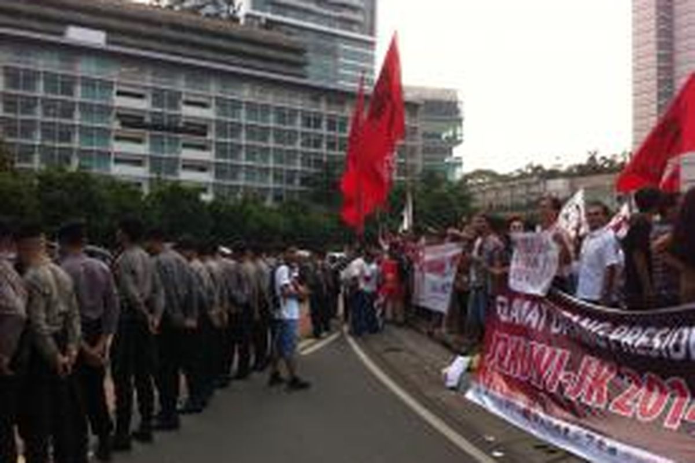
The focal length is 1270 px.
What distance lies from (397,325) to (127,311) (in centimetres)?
1710

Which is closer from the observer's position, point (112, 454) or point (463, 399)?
point (112, 454)

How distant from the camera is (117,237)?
10.8 m

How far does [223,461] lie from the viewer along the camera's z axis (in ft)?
31.2

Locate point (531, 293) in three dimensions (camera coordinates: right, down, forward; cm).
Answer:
(151, 51, 1041)

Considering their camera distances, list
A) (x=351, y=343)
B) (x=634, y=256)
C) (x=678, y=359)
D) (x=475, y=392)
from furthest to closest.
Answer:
(x=351, y=343) > (x=475, y=392) > (x=634, y=256) > (x=678, y=359)

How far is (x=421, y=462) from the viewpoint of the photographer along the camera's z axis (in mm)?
9492

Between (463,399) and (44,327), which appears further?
(463,399)

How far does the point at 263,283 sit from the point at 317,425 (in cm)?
470

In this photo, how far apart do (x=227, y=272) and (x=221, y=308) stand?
1.09 meters

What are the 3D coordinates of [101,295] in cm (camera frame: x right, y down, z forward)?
(-179, 47, 922)

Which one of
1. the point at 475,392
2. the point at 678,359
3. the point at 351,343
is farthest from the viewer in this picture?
the point at 351,343

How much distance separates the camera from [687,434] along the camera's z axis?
715 cm

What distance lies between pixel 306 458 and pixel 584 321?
239 cm

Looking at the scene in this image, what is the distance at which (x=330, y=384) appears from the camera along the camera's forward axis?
608 inches

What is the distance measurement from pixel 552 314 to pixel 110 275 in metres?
3.36

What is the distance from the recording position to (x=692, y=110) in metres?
11.2

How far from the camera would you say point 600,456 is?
8344 millimetres

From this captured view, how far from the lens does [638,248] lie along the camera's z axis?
9.43 m

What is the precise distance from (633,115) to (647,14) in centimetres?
846

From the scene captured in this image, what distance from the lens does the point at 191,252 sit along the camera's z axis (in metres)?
13.4

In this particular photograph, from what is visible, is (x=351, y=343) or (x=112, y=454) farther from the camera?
(x=351, y=343)

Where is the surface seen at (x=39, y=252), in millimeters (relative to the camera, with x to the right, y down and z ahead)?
(-2006, 134, 8234)
